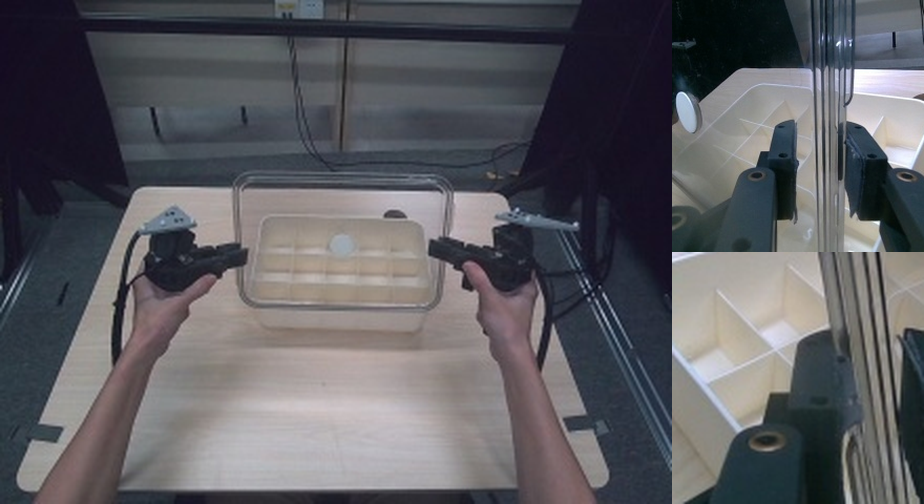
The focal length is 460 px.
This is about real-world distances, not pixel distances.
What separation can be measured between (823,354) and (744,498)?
1.63 inches

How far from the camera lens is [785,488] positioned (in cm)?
6.3

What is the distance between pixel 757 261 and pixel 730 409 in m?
0.100

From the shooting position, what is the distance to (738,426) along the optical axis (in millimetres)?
196

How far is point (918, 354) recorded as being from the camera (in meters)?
0.095

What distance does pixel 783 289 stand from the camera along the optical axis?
1.071 ft

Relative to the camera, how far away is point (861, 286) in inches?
3.27

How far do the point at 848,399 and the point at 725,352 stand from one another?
228 mm

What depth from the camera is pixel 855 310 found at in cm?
8.5

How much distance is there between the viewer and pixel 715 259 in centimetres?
27.5

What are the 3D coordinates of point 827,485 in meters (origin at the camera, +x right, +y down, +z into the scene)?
(0.005, 0.019, 0.083)

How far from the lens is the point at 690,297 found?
27.9 centimetres

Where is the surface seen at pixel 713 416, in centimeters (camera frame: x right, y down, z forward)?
(-3.7, 1.7, 21.0)

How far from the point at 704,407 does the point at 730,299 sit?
108 mm

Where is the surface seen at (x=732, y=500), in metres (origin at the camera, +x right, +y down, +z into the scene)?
(-0.008, 0.016, 0.061)

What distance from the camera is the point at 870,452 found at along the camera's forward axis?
0.099m
